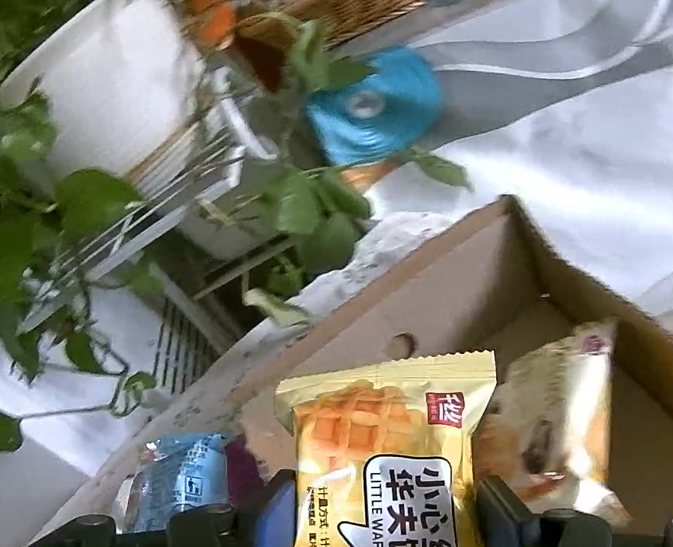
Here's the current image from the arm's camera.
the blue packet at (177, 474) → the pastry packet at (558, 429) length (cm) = 14
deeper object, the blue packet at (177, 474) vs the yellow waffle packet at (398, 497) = blue packet
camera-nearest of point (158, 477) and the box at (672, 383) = point (158, 477)
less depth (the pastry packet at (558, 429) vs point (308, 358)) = pastry packet at (558, 429)
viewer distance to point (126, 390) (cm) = 45
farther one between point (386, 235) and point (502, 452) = point (386, 235)
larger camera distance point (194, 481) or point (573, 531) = point (194, 481)
